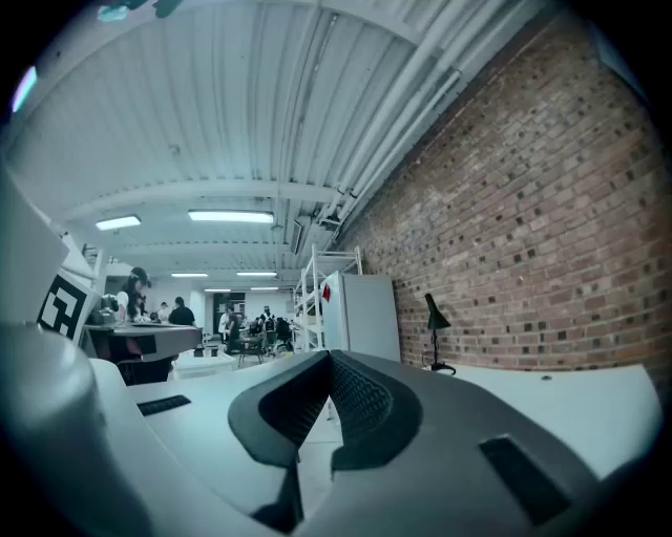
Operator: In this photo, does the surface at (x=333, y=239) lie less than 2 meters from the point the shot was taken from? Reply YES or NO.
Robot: NO
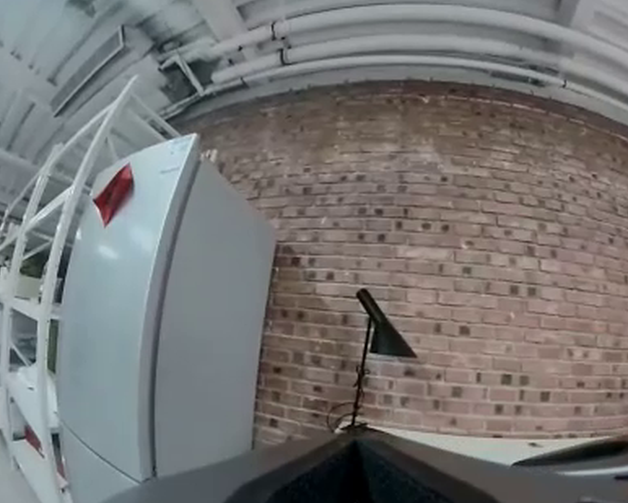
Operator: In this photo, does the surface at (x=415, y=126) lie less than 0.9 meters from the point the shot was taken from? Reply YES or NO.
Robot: NO
